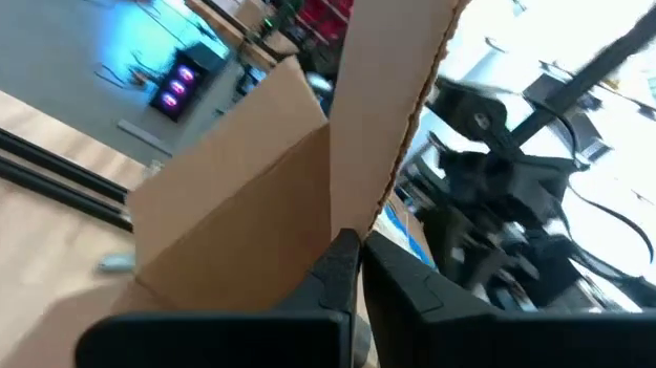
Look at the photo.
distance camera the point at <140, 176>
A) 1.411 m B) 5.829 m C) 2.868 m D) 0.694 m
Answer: D
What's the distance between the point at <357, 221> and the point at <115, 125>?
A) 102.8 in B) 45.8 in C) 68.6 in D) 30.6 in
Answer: A
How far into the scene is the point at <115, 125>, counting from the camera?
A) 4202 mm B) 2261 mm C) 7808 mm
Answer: B
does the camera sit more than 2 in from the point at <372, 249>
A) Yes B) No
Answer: A
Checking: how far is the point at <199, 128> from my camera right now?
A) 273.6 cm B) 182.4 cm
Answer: A
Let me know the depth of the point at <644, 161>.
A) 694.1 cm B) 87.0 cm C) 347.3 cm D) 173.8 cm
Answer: C
